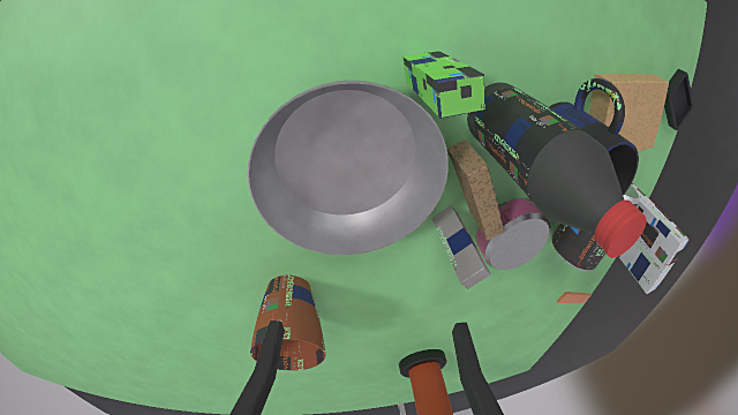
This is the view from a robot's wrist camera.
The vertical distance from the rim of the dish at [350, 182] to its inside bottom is 37 mm.
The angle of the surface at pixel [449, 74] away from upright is 1 deg.
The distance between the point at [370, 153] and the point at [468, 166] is 80 mm.
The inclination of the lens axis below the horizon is 52 deg.
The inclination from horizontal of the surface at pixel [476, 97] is 0 deg.
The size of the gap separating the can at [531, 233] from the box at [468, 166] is 11 mm.
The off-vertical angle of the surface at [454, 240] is 0 deg.
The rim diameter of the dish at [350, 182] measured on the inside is 147 mm.
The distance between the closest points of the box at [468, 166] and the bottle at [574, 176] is 8 mm.
